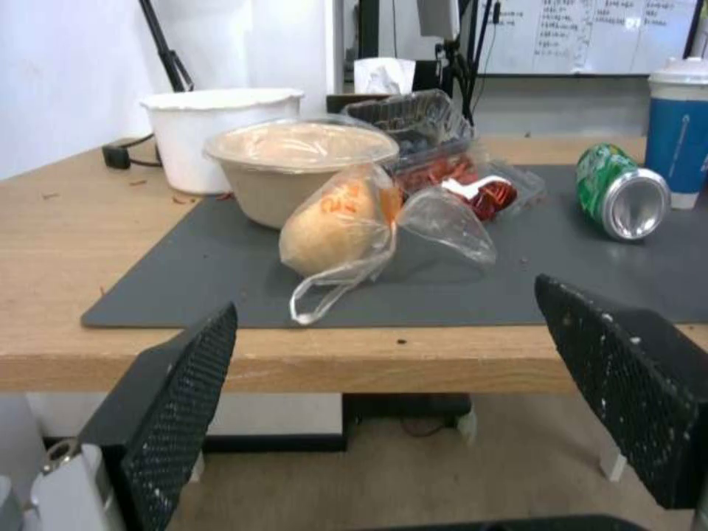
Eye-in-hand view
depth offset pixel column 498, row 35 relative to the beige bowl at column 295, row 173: 6.7 ft
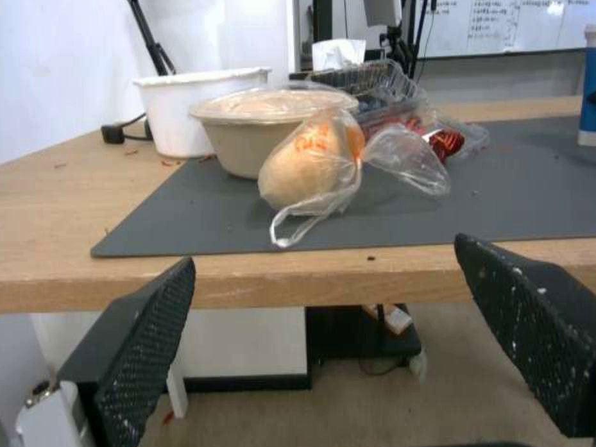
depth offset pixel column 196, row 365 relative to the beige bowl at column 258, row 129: 2.6 ft
